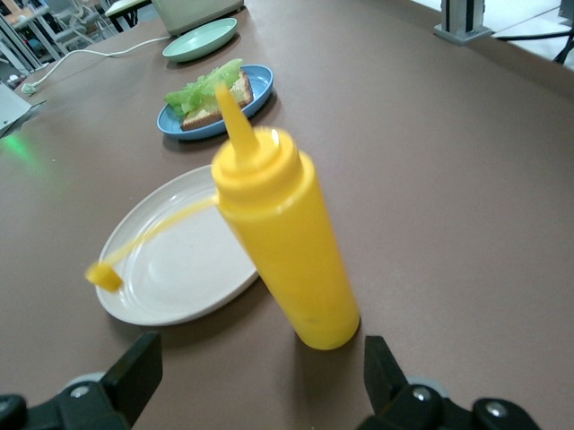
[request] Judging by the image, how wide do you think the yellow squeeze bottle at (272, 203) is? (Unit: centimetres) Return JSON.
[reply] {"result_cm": 4.4}
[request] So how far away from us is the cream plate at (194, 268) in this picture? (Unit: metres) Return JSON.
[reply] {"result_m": 0.324}
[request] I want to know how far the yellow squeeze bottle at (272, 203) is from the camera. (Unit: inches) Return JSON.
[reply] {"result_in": 5.6}
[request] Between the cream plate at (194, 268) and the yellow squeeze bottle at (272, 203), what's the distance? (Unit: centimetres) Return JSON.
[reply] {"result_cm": 20.7}
